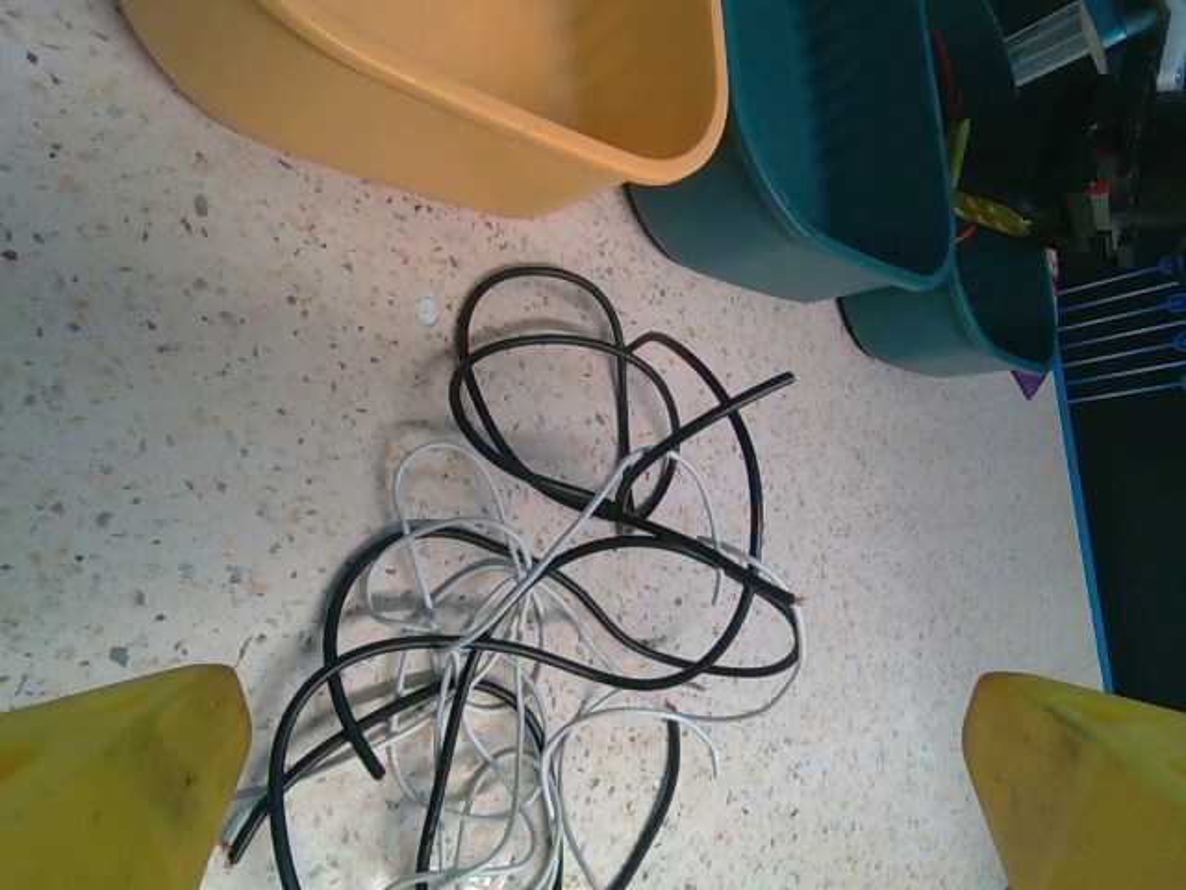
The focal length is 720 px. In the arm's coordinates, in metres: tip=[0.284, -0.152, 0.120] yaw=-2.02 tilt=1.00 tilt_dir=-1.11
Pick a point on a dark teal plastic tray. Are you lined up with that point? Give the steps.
Dark teal plastic tray: at (821, 199)
Spot straight below the gripper: (283, 669)
Offset right in the picture ≈ 0.238 m
Offset up in the picture ≈ 0.225 m
Picture right, in the arm's axes = (cos(yaw), sin(yaw)) = (cos(-2.02), sin(-2.02)) = (-0.434, -0.901)
Picture up, in the arm's axes = (-sin(yaw), cos(yaw)) = (0.901, -0.434)
Move = offset right × picture right + offset up × picture up = 0.238 × (-0.434, -0.901) + 0.225 × (0.901, -0.434) = (0.099, -0.312) m
Goal = tip + move = (0.284, -0.152) + (0.099, -0.312) = (0.383, -0.464) m
Length of the move = √(0.099² + (-0.312)²) = 0.327 m
Lined up (within 0.02 m)? 0.327 ≥ 0.02, so no
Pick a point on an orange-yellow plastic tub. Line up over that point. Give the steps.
Orange-yellow plastic tub: at (495, 106)
Spot straight below the gripper: (283, 669)
Offset right in the picture ≈ 0.006 m
Offset up in the picture ≈ 0.119 m
Picture right, in the arm's axes = (cos(yaw), sin(yaw)) = (cos(-2.02), sin(-2.02)) = (-0.434, -0.901)
Picture up, in the arm's axes = (-sin(yaw), cos(yaw)) = (0.901, -0.434)
Move = offset right × picture right + offset up × picture up = 0.006 × (-0.434, -0.901) + 0.119 × (0.901, -0.434) = (0.105, -0.057) m
Goal = tip + move = (0.284, -0.152) + (0.105, -0.057) = (0.389, -0.209) m
Length of the move = √(0.105² + (-0.057)²) = 0.119 m
Lined up already (within 0.02 m)? 0.119 ≥ 0.02, so no
